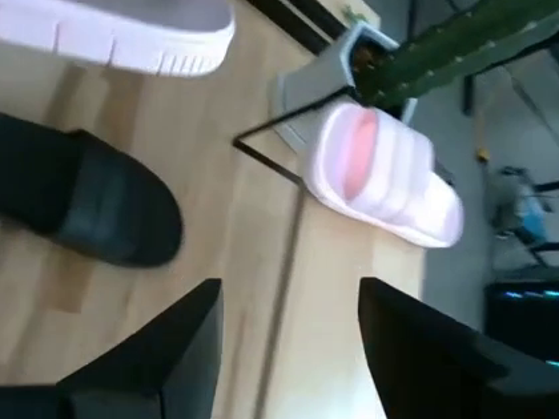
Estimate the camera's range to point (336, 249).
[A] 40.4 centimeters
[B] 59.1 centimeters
A
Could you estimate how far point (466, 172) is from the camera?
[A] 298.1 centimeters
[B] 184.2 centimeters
A
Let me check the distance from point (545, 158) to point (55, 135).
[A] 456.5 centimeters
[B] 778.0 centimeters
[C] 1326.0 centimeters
A
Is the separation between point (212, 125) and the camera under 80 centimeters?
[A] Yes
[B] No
A
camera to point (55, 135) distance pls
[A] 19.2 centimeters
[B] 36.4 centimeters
B
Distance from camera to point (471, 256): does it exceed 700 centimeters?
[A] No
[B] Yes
A
